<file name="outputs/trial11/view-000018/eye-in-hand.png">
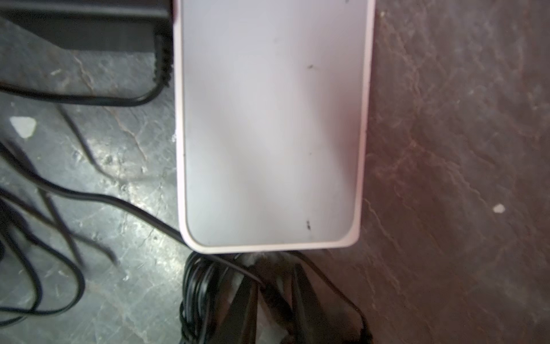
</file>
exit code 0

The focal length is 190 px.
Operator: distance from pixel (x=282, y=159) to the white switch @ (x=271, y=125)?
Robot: approximately 12 millimeters
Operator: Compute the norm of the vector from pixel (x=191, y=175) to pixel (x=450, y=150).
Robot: approximately 132 millimeters
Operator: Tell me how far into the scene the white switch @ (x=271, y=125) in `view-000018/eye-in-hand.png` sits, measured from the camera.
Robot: approximately 70 millimeters
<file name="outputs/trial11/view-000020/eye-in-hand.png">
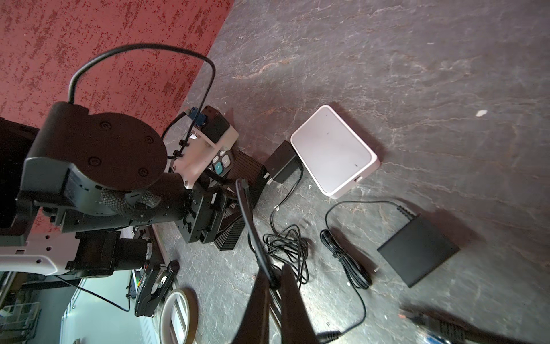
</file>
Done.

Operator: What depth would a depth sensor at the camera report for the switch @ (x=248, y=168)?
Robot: approximately 311 millimeters
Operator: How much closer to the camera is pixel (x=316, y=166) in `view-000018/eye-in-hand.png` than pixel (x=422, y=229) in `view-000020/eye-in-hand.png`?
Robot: 90 millimeters
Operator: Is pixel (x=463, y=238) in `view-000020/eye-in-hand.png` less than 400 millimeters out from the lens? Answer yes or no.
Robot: yes
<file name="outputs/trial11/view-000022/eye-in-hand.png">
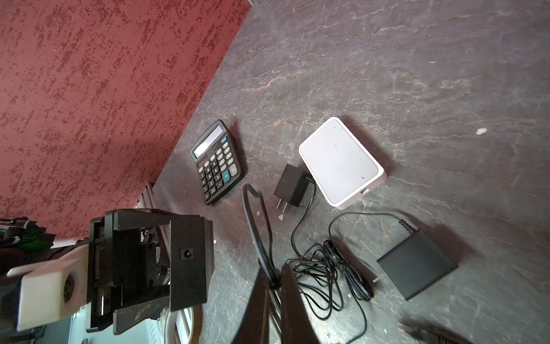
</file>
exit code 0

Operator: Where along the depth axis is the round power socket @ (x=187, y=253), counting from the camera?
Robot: approximately 162 millimeters
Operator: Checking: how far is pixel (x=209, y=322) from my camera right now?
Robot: approximately 317 millimeters
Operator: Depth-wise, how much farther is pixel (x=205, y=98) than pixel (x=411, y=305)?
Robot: approximately 454 millimeters
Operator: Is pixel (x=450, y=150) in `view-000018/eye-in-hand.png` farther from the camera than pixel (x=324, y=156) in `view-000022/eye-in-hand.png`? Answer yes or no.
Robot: no
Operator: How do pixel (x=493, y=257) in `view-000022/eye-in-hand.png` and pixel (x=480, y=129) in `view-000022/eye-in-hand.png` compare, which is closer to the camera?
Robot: pixel (x=493, y=257) in `view-000022/eye-in-hand.png`
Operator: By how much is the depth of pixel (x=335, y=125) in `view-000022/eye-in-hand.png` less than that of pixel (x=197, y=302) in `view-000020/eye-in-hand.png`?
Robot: 67 millimeters
